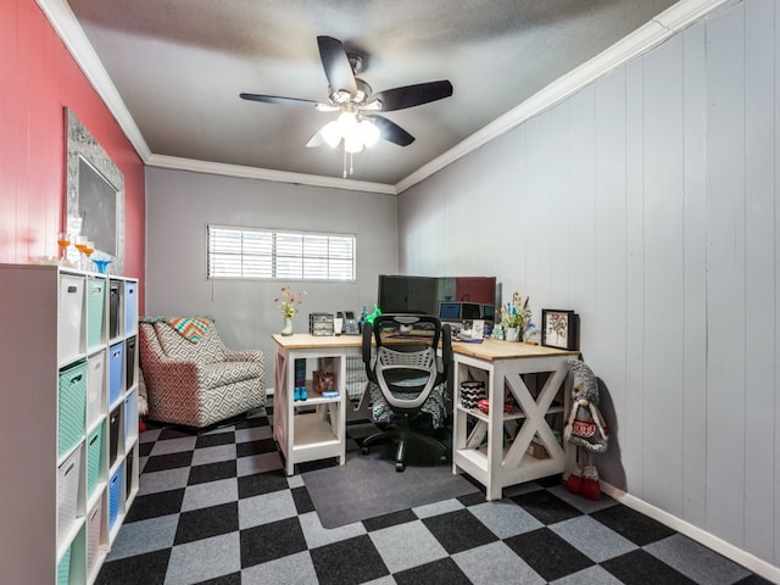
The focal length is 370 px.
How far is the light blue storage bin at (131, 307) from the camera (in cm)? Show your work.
Endpoints: (130, 280), (130, 334)
Actual span ≈ 30.0 cm
Span in the image = 334 − 280 = 54 px
Depth = focal length × actual span / span in the image = 370 × 30.0 / 54 = 205.6 cm
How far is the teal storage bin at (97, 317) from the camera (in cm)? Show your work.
Endpoints: (95, 277), (94, 347)
Actual span ≈ 29.3 cm
Span in the image = √((95 − 94)² + (347 − 277)²) = 70 px
Depth = focal length × actual span / span in the image = 370 × 29.3 / 70 = 154.9 cm
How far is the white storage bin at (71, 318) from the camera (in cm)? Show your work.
Endpoints: (68, 274), (67, 362)
Actual span ≈ 31.4 cm
Span in the image = √((68 − 67)² + (362 − 274)²) = 88 px
Depth = focal length × actual span / span in the image = 370 × 31.4 / 88 = 132.0 cm
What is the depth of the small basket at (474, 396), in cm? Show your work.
Endpoints: (472, 380), (472, 408)
Actual span ≈ 18.5 cm
Span in the image = 408 − 380 = 28 px
Depth = focal length × actual span / span in the image = 370 × 18.5 / 28 = 244.5 cm
